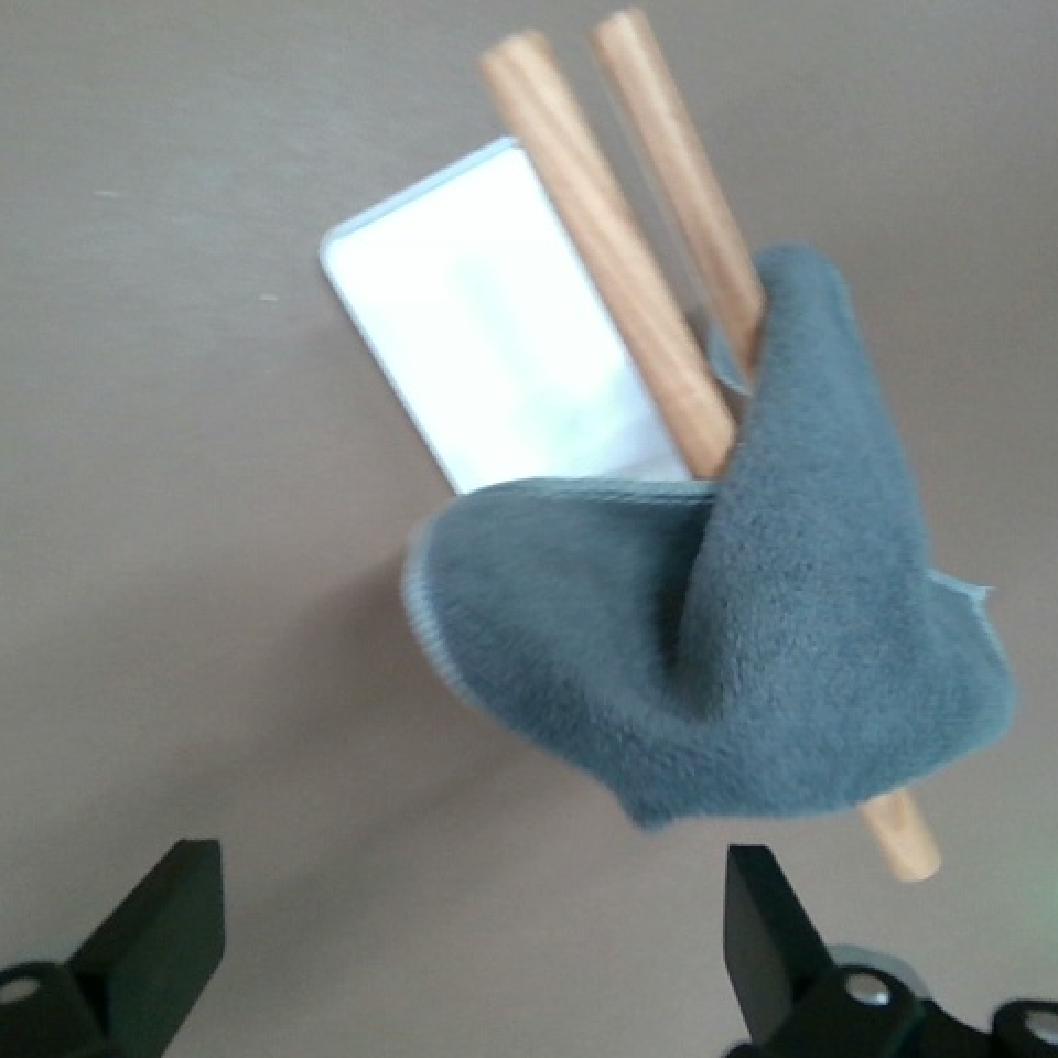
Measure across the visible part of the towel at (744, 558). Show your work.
True size ≈ 11.5 cm
Edge pixels: (455, 691), (914, 481)
Size in the image = sqrt((914 - 455)^2 + (691 - 481)^2) = 505 px
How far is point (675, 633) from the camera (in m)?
0.180
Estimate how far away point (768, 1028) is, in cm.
11.6
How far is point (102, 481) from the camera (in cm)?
27.3
